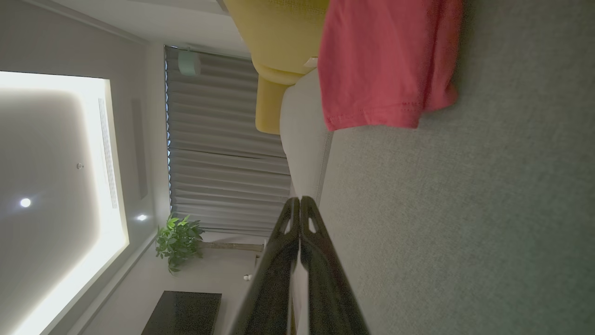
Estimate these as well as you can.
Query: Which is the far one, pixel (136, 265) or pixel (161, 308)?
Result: Pixel (136, 265) is further away.
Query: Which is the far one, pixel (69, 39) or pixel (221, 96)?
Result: Pixel (221, 96) is further away.
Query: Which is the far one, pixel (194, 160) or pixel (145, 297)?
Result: Pixel (194, 160) is further away.
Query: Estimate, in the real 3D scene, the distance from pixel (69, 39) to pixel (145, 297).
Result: Roughly 9 feet.
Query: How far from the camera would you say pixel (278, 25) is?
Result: The camera is 2 feet from pixel (278, 25).
